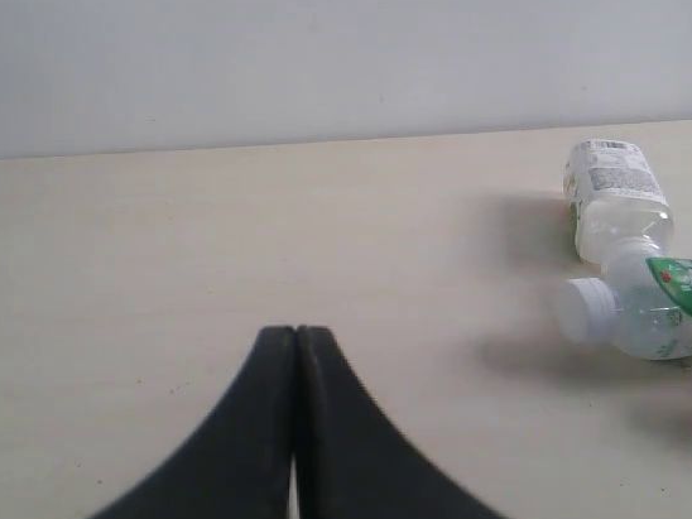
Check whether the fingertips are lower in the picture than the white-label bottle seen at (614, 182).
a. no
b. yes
b
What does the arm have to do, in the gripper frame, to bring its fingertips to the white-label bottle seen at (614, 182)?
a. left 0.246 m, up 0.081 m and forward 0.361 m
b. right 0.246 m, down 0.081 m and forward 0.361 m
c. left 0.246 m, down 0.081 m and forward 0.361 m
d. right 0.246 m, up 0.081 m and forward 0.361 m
b
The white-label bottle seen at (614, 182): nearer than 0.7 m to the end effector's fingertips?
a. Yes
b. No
a
